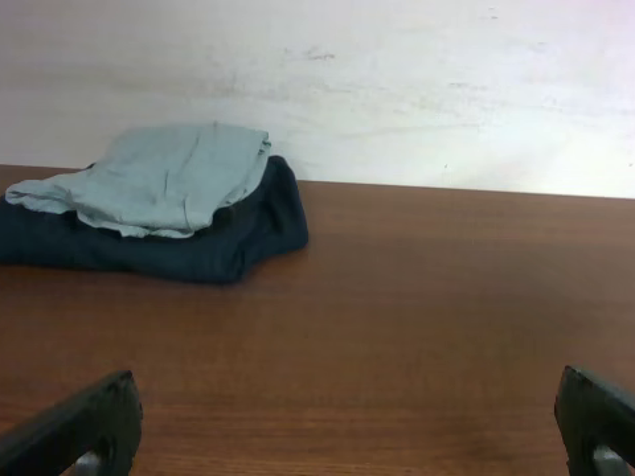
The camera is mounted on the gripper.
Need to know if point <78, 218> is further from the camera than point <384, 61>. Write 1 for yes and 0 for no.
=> 0
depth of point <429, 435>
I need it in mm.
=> 270 mm
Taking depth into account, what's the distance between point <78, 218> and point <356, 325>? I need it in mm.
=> 275 mm
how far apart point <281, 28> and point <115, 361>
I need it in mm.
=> 419 mm
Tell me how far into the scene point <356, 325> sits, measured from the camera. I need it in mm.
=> 360 mm
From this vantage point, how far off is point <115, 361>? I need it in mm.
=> 326 mm
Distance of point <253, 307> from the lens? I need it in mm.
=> 380 mm
